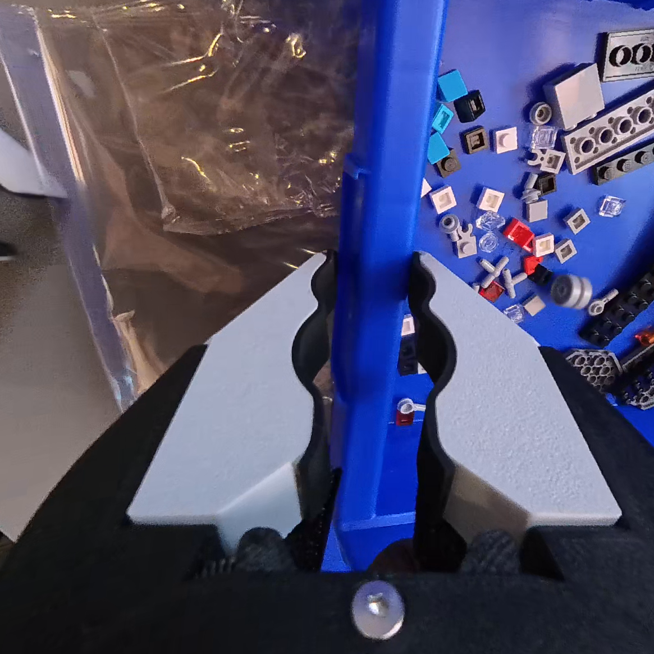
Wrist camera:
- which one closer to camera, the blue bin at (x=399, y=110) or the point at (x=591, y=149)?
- I'd say the blue bin at (x=399, y=110).
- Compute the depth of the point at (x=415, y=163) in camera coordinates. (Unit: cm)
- That's 11.5 centimeters.
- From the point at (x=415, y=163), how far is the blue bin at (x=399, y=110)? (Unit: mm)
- It's about 14 millimeters.
